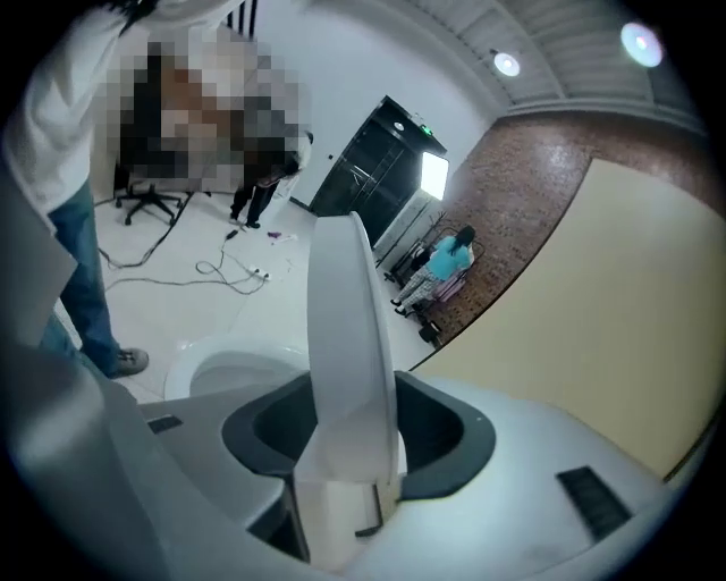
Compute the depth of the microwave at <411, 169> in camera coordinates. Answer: No microwave visible
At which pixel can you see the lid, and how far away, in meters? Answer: <346, 342>, 0.08 meters
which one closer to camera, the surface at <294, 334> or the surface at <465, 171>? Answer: The surface at <294, 334>
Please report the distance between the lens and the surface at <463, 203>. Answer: 2.84 meters
